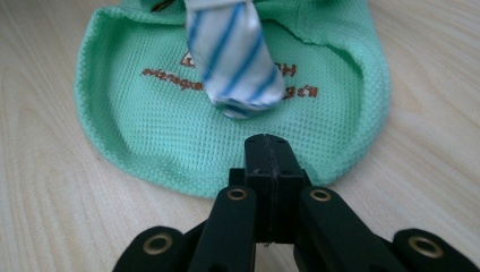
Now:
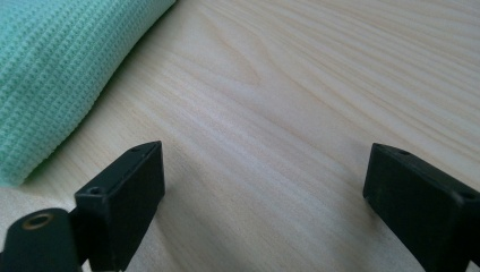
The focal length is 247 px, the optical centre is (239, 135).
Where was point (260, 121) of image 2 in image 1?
[420, 152]
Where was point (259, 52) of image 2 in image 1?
[415, 73]
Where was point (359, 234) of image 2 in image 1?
out of view
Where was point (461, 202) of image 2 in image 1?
on the gripper
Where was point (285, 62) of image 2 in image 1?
[447, 88]
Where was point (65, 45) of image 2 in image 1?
moved
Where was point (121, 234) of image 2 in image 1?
on the gripper
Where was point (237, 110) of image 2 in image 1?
[393, 135]
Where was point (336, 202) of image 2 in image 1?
out of view
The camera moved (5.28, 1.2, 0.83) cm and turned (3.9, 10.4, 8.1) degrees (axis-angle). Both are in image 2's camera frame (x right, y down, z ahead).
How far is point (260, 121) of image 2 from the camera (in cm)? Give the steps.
Same point in image 1: (420, 152)
Lens distortion: small
Without the rotation = (420, 152) rotated by (-3.9, -10.4, -8.1) degrees = (361, 146)
Disparity in x = 361 - 260 = 101 px
Pixels from centre = 361 - 239 = 122 px
Depth = (focal length * move right - pixels from centre * move ahead) / disparity = (247 * 5.28 - 122 * 0.83) / 101 = (1304.16 - 101.26) / 101 = 1202.9 / 101 = 11.9 cm
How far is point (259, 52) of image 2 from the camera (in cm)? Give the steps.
Same point in image 1: (415, 73)
Lens distortion: small
Without the rotation = (415, 73) rotated by (-3.9, -10.4, -8.1) degrees = (345, 77)
Disparity in x = 345 - 259 = 86 px
Pixels from centre = 345 - 239 = 106 px
Depth = (focal length * move right - pixels from centre * move ahead) / disparity = (247 * 5.28 - 106 * 0.83) / 86 = (1304.16 - 87.98) / 86 = 1216.18 / 86 = 14.1 cm
